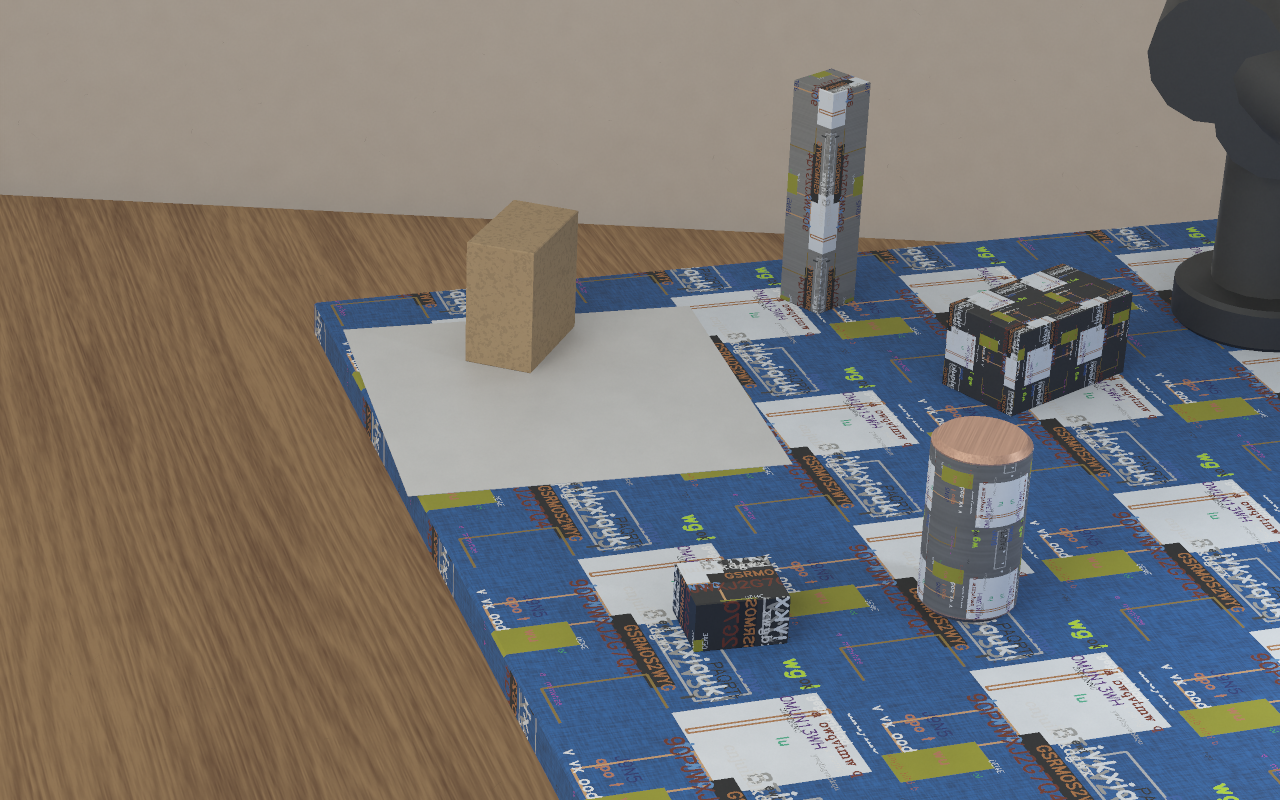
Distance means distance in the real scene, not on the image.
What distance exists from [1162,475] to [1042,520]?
123mm

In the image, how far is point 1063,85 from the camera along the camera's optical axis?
14.740 feet

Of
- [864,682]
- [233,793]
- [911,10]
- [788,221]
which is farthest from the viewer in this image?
[911,10]

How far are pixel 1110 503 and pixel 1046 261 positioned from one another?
0.437 meters

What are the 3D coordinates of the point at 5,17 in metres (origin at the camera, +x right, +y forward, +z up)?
(-0.984, 4.507, 0.593)

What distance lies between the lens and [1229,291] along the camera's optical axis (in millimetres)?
2322

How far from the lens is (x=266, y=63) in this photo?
4.524 m

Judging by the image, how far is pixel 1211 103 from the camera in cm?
224.0

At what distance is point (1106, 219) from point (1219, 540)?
8.596ft

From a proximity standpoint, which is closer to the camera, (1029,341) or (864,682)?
(864,682)

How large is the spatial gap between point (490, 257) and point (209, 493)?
1.646m

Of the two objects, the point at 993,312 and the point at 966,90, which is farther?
the point at 966,90

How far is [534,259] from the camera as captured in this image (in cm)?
217.5

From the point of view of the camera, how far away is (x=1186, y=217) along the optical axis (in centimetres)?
458.0

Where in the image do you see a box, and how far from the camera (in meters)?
[824, 190], 2.290 meters

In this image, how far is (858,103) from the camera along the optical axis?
2279mm

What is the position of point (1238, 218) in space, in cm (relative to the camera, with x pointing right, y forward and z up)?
(47.3, 229.7, 14.3)

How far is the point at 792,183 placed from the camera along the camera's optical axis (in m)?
2.314
